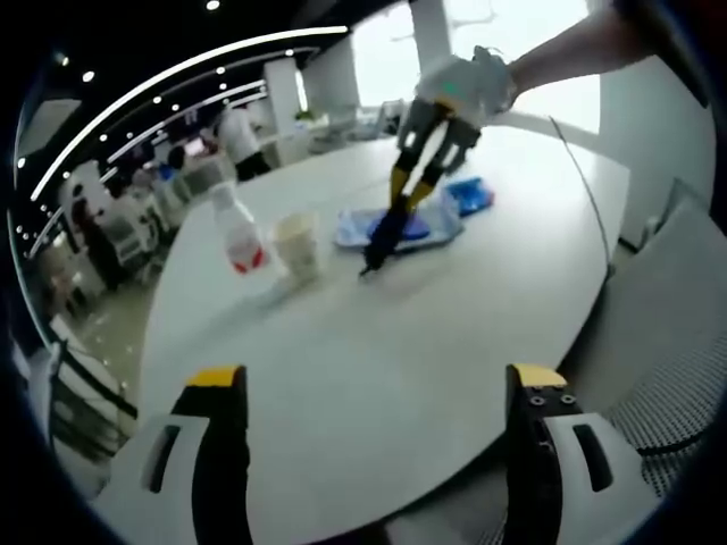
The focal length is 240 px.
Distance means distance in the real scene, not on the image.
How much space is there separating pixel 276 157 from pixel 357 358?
3093 mm

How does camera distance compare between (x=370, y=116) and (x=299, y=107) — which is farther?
(x=299, y=107)

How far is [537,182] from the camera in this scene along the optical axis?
0.55 meters

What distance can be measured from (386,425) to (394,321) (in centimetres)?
12.3

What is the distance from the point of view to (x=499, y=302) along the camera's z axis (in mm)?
273

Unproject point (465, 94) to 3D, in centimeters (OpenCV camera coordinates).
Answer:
(7.7, -14.7, 15.4)

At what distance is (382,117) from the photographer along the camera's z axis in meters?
2.25

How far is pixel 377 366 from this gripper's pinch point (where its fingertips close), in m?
0.12

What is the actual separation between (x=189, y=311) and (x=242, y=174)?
244.7 cm

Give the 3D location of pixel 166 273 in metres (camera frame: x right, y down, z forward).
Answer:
(-0.525, 0.011, 0.443)

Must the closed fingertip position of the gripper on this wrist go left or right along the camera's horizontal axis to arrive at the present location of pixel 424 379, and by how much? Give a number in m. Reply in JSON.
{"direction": "right", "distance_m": 0.052}

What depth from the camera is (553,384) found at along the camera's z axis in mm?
73

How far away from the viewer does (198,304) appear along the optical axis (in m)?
0.34

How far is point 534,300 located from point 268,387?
33.9 cm

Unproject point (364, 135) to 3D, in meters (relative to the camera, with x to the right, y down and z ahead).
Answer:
(-0.111, -1.519, 2.462)

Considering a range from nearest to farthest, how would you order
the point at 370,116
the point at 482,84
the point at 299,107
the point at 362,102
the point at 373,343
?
1. the point at 482,84
2. the point at 373,343
3. the point at 370,116
4. the point at 362,102
5. the point at 299,107

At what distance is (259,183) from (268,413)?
34.94 inches

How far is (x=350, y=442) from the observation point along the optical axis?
17.4 centimetres

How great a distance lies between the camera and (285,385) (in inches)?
8.86

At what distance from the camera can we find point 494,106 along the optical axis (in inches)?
6.24

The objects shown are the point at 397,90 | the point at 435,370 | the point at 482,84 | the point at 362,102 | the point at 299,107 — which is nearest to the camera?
the point at 482,84

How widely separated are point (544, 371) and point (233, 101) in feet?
20.12

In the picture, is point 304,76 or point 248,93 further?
point 304,76

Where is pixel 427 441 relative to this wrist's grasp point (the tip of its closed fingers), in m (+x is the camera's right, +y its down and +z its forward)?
(0.049, 0.100, 0.043)

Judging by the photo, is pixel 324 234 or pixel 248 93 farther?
pixel 248 93

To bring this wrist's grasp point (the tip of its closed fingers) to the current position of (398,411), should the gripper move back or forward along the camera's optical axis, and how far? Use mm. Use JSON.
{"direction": "forward", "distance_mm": 70}

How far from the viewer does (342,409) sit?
201mm
